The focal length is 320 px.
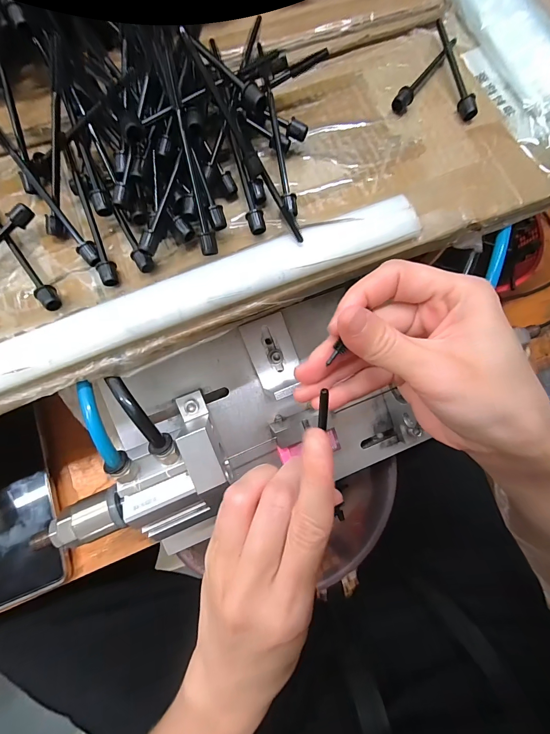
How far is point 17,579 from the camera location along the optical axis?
26.6 cm

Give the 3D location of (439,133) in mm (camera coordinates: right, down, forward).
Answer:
(111, -158, 217)

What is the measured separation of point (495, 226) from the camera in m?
0.208

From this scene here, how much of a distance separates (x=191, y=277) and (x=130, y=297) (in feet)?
0.116

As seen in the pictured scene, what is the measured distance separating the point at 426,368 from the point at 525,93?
0.758 ft

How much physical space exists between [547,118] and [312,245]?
0.192 m

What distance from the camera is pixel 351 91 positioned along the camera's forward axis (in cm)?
22.4

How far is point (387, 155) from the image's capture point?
212 millimetres

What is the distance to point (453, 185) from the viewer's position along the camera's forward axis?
0.687 feet

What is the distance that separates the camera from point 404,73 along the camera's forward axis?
0.227 metres

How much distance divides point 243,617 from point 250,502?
1.77 inches

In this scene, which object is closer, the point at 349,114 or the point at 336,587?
the point at 349,114

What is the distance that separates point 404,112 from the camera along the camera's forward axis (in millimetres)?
221

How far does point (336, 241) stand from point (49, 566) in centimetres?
33.5

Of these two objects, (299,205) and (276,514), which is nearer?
(276,514)

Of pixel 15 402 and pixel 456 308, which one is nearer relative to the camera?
pixel 456 308

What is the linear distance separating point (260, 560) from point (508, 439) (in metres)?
0.121

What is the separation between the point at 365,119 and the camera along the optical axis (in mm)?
219

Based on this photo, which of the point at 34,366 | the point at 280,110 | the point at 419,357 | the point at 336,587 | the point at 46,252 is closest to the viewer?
the point at 419,357

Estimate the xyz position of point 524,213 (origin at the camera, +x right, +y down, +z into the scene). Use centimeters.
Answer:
(16.5, -10.2, 21.3)

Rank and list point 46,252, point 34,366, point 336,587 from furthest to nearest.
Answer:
point 336,587 → point 46,252 → point 34,366

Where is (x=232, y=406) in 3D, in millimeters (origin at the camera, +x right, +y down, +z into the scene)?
(-35, 33, 268)

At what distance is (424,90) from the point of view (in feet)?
0.741
